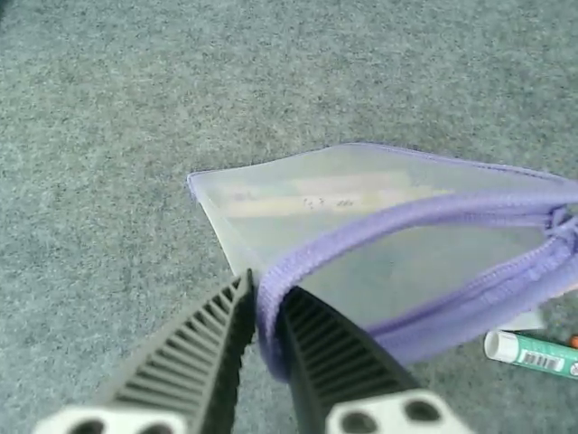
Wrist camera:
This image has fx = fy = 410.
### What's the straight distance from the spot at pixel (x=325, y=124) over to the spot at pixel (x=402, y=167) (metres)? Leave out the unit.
0.070

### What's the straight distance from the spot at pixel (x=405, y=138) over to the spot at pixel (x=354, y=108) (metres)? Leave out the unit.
0.048

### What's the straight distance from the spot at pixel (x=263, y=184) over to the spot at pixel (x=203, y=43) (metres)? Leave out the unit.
0.142

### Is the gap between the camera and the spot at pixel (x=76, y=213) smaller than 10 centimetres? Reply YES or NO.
NO

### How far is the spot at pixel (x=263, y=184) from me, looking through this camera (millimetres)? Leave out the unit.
296

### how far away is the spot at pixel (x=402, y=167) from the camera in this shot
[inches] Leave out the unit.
12.0

